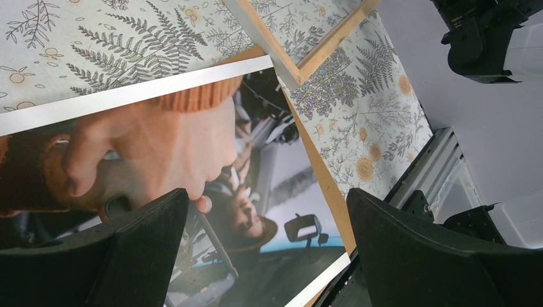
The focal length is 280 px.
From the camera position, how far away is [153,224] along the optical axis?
10.5 cm

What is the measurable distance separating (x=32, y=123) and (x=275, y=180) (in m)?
0.232

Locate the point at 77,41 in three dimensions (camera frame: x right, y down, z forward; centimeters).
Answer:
(-17.3, -10.2, 24.2)

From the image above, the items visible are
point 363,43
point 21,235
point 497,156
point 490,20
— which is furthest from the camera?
point 497,156

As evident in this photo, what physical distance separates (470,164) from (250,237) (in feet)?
1.944

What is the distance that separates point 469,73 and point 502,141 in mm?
330

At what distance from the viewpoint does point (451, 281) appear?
0.064m

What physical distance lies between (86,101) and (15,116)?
0.048m

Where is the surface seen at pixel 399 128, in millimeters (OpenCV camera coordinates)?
(230, -52, 500)

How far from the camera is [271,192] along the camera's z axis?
0.327 m

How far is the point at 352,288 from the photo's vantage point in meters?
0.381

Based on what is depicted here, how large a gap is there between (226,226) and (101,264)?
22.3 cm

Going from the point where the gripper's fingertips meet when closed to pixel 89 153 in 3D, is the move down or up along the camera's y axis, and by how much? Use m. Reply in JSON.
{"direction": "up", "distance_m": 0.022}

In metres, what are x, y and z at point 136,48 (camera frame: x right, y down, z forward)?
(-0.134, -0.107, 0.269)

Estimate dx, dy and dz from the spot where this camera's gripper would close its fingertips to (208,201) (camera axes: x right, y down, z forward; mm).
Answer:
(-64, 27, 135)

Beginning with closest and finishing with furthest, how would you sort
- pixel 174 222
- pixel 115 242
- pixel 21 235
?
pixel 115 242 < pixel 174 222 < pixel 21 235

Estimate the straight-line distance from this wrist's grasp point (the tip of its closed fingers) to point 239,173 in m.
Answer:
0.162

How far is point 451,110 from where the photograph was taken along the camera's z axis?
59.9 cm

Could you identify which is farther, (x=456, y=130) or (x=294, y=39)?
(x=456, y=130)

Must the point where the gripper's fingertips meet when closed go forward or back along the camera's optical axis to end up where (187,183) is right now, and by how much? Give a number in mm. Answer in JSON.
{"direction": "forward", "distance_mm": 126}

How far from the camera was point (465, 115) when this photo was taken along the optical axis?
0.585 meters

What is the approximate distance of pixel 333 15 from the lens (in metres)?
0.440

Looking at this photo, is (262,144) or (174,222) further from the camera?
(262,144)

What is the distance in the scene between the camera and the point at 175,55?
0.289 metres

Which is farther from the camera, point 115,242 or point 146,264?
point 146,264

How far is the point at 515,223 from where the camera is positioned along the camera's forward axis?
12.22 inches

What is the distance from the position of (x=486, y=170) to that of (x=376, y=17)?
16.81 inches
